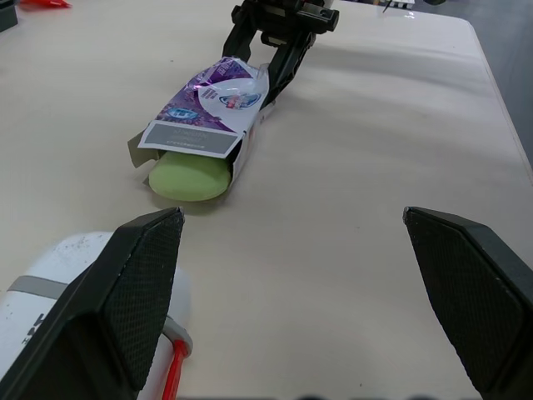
Q: Checking: how far is the green soap bar from my camera right now?
A: Approx. 19.9 cm.
Q: The green soap bar — real length?
A: Approx. 4.9 cm.
Q: The green soap bar: how wide?
A: Approx. 2.9 cm.
